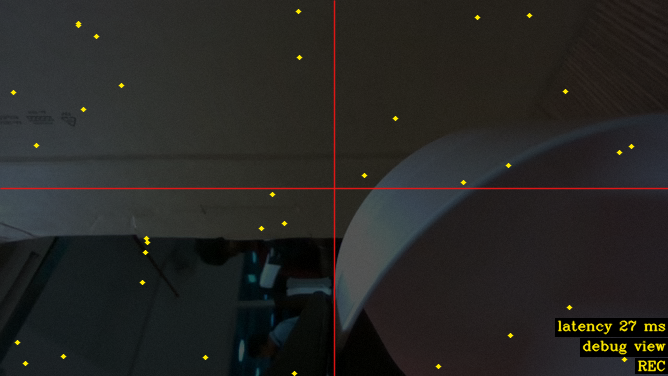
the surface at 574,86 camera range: 27.4 centimetres.
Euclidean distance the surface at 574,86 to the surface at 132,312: 389.6 centimetres.
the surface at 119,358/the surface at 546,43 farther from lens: The surface at 119,358.
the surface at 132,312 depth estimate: 325.2 centimetres.
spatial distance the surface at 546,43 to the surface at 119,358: 385.9 centimetres.
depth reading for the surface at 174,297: 356.1 centimetres.
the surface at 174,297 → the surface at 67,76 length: 379.7 centimetres.
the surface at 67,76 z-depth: 28.4 centimetres.
